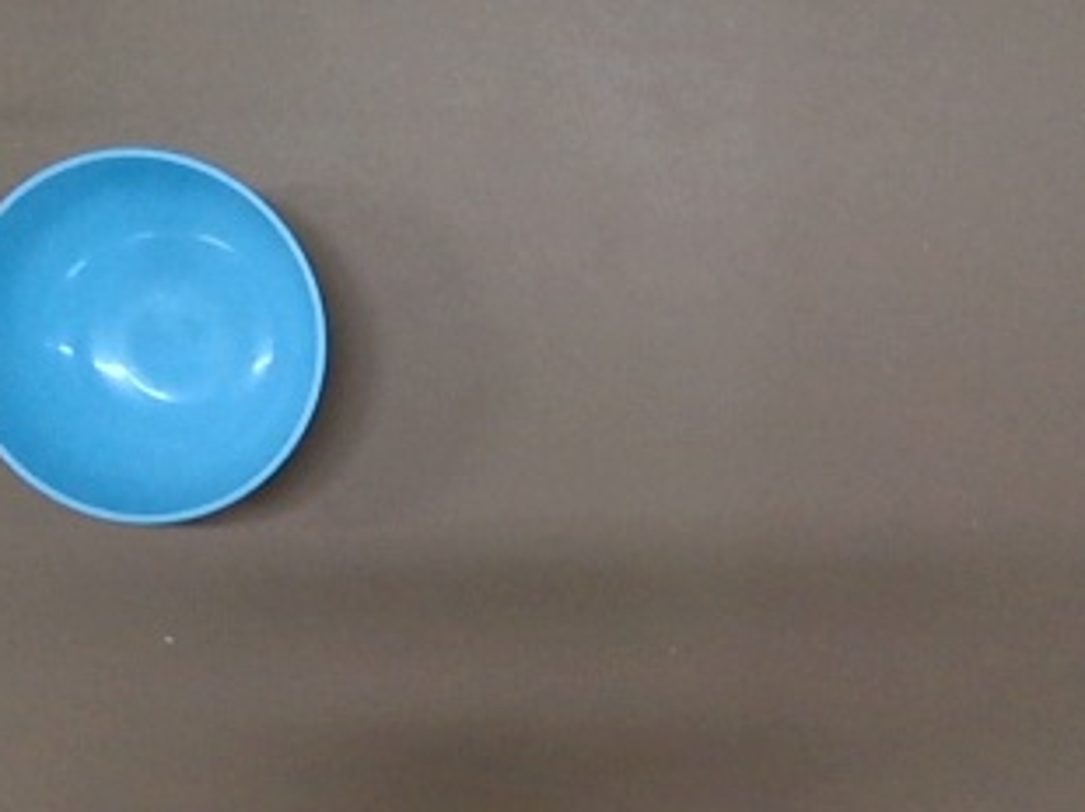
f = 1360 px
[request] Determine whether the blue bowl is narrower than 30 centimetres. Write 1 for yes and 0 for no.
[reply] 1
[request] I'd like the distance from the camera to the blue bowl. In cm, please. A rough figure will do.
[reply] approximately 52 centimetres
